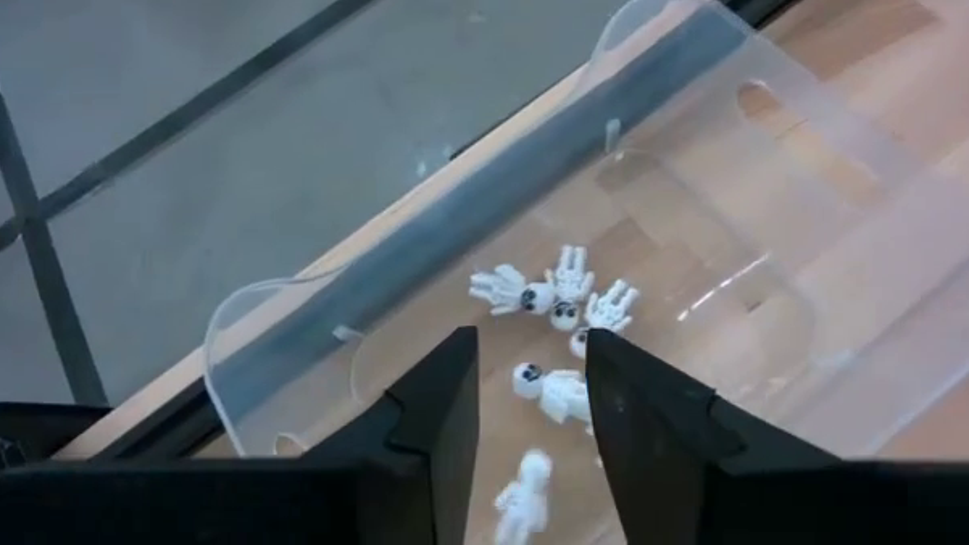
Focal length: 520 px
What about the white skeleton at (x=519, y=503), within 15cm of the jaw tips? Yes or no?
yes
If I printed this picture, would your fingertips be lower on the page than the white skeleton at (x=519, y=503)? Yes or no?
no
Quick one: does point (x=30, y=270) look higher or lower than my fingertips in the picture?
higher
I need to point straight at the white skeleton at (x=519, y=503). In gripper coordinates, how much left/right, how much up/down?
right 0.2cm, then down 10.1cm
